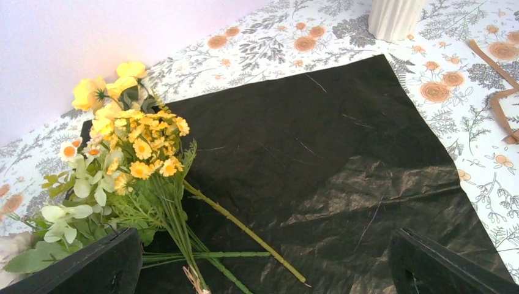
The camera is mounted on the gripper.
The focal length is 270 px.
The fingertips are 9.8 inches off the tabletop.
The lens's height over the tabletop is 13.7 inches.
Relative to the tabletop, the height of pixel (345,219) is 0.0 inches.
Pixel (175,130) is 4.0 inches above the tabletop.
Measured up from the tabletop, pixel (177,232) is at 2.3 inches.
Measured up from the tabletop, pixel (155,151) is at 4.3 inches.
